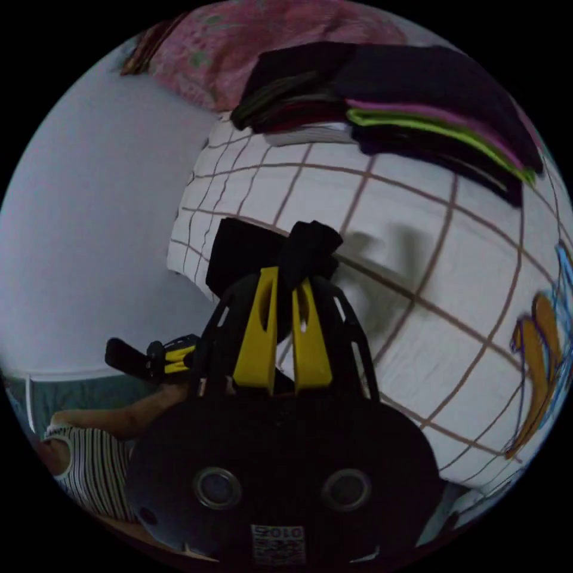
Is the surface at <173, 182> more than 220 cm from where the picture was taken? no
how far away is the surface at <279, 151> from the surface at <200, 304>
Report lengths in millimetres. The distance is about 1600 mm.
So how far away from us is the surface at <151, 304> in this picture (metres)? That's 1.269 m.
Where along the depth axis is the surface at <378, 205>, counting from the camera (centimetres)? The depth is 40.0 cm.
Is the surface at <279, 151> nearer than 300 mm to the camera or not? no
